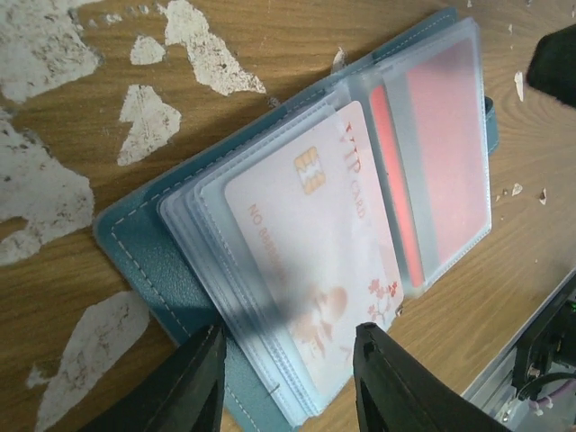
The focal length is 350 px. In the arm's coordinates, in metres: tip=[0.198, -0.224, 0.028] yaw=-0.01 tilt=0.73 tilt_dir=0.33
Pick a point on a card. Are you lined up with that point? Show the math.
Card: pixel (307, 206)
Going straight down, the gripper lands at: (272, 335)
Offset right in the picture: about 0.012 m
Offset up in the picture: about 0.035 m
Picture right, in the arm's axes = (cos(yaw), sin(yaw)) = (cos(-0.01), sin(-0.01)) = (1.000, -0.010)
Picture up, in the arm's axes = (-sin(yaw), cos(yaw)) = (0.010, 1.000)
Move = offset right * picture right + offset up * picture up = 0.012 * (1.000, -0.010) + 0.035 * (0.010, 1.000) = (0.012, 0.035) m
Target = tip + move = (0.198, -0.224) + (0.012, 0.035) = (0.210, -0.189) m
Distance to move = sqrt(0.012^2 + 0.035^2) = 0.037 m
Lined up (within 0.02 m)? 0.037 >= 0.02, so no
